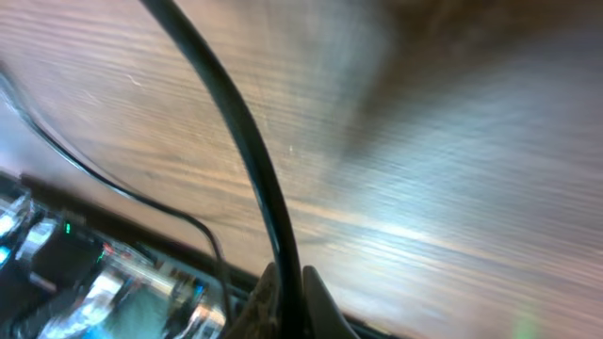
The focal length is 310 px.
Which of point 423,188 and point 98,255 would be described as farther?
point 98,255

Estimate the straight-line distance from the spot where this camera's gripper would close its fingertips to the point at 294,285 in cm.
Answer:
1.9

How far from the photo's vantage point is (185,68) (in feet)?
0.313

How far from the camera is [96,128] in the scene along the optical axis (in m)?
0.170

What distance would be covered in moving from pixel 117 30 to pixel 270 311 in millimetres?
94

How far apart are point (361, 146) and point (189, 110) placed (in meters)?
0.065

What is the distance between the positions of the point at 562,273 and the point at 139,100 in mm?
164

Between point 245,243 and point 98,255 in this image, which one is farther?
point 98,255

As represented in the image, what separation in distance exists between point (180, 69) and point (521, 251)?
124 millimetres

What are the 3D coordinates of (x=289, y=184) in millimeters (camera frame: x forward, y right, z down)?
(127, -4, 7)

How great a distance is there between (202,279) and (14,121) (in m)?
0.223

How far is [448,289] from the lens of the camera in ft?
0.474

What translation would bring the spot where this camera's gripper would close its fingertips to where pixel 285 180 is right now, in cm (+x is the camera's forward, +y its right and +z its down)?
(3.1, -0.6, -3.0)

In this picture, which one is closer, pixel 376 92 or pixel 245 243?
pixel 376 92

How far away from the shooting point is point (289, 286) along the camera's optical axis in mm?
76

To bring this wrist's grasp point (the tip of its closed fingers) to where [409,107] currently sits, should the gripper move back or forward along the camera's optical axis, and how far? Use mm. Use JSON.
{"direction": "back", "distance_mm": 23}

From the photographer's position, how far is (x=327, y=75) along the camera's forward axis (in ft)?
0.245

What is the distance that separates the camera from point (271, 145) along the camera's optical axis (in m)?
0.110

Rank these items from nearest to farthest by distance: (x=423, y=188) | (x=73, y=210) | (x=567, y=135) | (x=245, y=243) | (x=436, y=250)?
(x=567, y=135) → (x=423, y=188) → (x=436, y=250) → (x=245, y=243) → (x=73, y=210)

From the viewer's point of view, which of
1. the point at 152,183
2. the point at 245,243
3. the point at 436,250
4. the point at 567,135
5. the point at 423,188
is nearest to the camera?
the point at 567,135

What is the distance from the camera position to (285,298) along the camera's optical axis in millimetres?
72

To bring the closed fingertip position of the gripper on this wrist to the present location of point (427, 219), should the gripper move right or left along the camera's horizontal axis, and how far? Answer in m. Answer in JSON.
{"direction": "right", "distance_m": 0.045}

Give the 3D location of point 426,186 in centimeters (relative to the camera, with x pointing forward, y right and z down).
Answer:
(9.2, 3.9, 0.6)

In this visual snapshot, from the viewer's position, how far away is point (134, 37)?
94 mm

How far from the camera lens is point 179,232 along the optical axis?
303mm

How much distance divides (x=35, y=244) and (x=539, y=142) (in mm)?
488

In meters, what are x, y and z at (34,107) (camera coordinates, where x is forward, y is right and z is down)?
(0.188, -0.164, -0.037)
